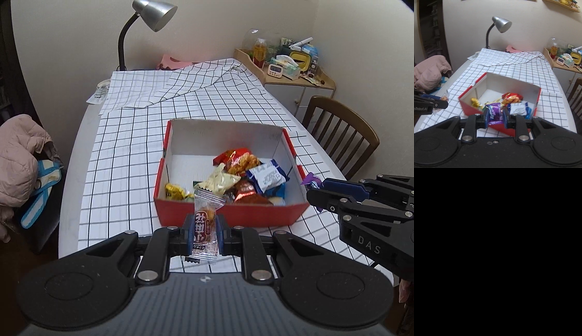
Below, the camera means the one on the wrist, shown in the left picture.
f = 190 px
Prompt: The cluttered side cabinet located at (292, 69) and the desk lamp located at (152, 15): distance? (in inches)
Response: ~29.3 in

Prompt: Judging by depth only, is the surface at (254, 146) nearer to the viewer than the wooden chair located at (347, 130)? Write 1 for yes and 0 for no.
Response: 1

Prompt: Would the checked cloth located at (124, 154) be more than 9 in from the camera in this shot? Write 1 for yes and 0 for no.
Response: 1

Prompt: Please report the distance between the lens and the white table located at (71, 181). (in inches)
Response: ~16.8 in

Prompt: Does the cluttered side cabinet located at (292, 69) fall at a range of less than 20 in from the camera? Write 1 for yes and 0 for no.
Response: 0

Prompt: Camera-to-desk lamp located at (152, 15) range? (in inches)
Response: ~20.7 in

